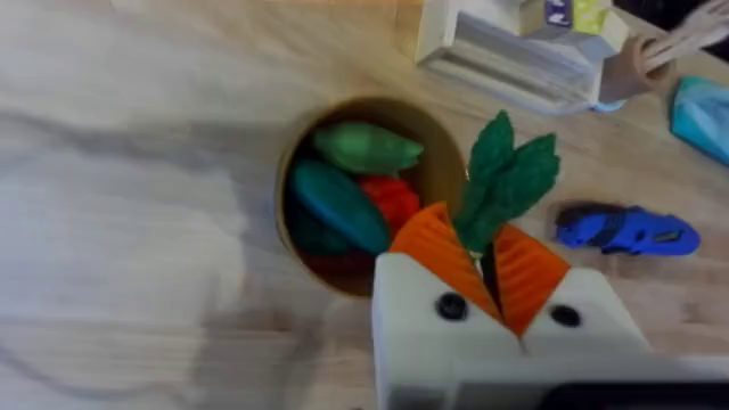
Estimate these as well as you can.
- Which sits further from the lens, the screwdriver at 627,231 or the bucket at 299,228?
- the screwdriver
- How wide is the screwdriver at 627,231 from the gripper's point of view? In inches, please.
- 2.1in
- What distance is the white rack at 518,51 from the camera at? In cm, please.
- 38.6cm
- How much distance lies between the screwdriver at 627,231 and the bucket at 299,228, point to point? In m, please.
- 0.372m
